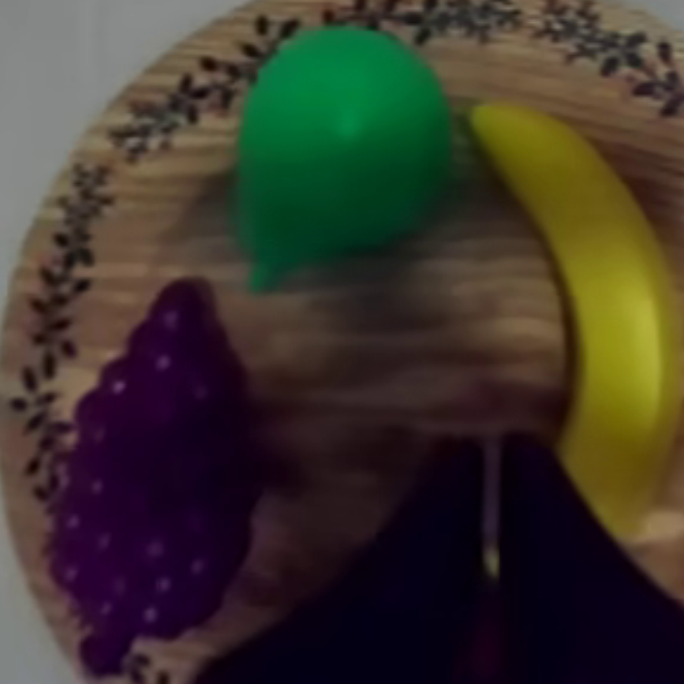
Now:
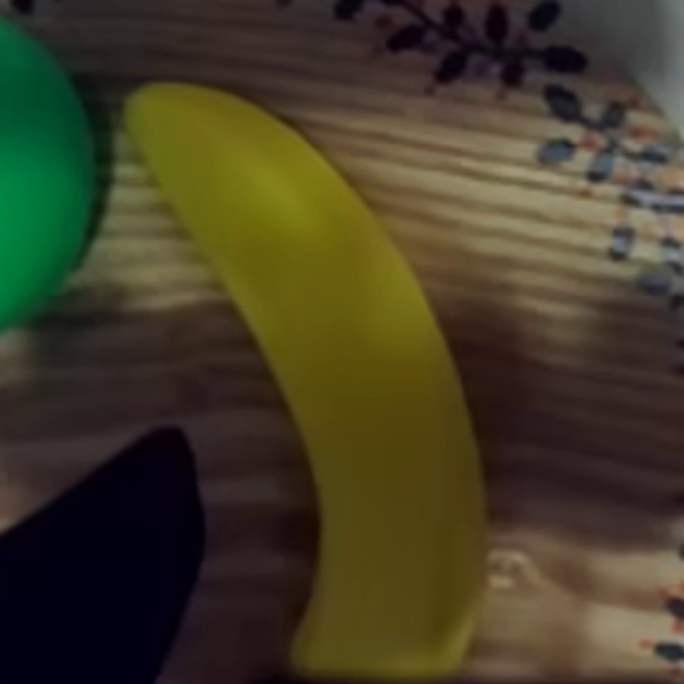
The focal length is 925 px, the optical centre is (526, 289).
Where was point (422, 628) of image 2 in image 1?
[640, 447]
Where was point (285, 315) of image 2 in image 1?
[575, 234]
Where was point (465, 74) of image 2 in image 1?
[678, 113]
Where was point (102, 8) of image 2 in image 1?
[449, 54]
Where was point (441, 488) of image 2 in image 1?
[661, 349]
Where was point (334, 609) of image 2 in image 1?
[584, 431]
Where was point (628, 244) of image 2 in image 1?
out of view
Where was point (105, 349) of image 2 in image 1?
[431, 272]
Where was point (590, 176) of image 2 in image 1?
out of view
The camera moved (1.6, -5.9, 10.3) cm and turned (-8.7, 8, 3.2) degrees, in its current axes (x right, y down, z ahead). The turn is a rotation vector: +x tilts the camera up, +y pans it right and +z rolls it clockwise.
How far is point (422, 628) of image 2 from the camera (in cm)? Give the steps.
In image 1: (640, 447)
Lens distortion: too large to triangulate
Estimated depth ≈ 16.3 cm
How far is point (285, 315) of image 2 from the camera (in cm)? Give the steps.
In image 1: (575, 234)
Lens distortion: small
Corrected for the turn = (575, 234) rotated by (8.7, -8, -3.2) degrees = (438, 91)
Parallax in y = 91 - 315 = -224 px
Pixels from centre = 91 - 289 = -198 px
Depth = (focal length × move down - pixels from centre × move ahead) / parallax = (925 × (-5.9) - (-198) × 10.3) / (-224) = (-5457.5 - (-2039.4)) / (-224) = -3418.1 / (-224) = 15.3 cm
